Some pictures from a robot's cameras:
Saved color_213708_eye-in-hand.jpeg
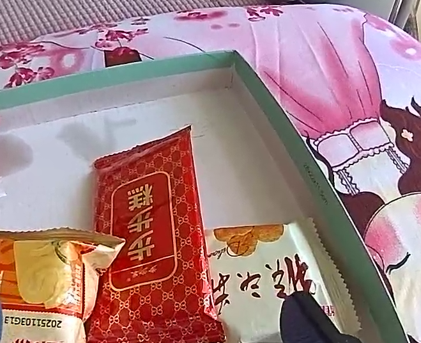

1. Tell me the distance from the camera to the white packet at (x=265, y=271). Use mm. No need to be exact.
166 mm.
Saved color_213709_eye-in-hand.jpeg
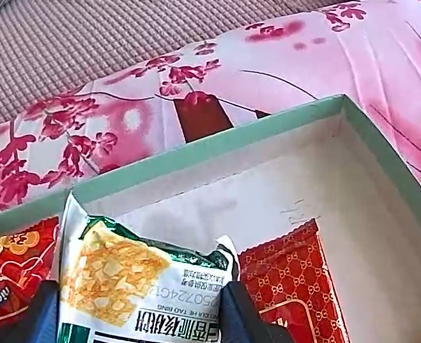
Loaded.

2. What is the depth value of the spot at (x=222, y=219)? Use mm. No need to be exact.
201 mm.
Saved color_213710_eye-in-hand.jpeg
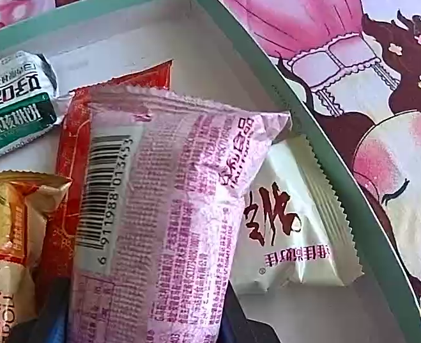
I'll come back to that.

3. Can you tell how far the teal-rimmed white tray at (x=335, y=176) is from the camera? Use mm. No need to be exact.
149 mm.
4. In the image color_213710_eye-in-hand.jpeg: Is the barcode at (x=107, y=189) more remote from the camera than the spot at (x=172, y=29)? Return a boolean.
False
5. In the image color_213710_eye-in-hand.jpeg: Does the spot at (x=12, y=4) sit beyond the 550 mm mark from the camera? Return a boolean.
False
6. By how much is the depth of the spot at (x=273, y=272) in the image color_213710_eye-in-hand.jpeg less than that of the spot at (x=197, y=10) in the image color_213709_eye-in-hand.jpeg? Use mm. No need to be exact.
193 mm.
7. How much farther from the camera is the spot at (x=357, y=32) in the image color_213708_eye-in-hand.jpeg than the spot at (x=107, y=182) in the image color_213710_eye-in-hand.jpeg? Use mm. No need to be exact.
254 mm.
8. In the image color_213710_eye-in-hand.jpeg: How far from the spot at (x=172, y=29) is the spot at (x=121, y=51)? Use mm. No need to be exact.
35 mm.
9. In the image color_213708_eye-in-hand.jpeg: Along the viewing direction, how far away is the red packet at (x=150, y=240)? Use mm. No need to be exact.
169 mm.
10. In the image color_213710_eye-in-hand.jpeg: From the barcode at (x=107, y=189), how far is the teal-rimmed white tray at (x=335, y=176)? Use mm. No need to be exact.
91 mm.
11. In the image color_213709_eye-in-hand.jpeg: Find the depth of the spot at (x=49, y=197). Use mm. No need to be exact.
193 mm.
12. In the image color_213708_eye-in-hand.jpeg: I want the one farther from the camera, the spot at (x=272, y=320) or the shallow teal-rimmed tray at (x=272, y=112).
The shallow teal-rimmed tray at (x=272, y=112).
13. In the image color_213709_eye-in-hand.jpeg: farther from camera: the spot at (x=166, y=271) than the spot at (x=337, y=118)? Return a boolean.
False
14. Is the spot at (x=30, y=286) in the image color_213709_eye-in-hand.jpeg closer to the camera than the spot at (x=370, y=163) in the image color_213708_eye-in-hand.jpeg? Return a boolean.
True
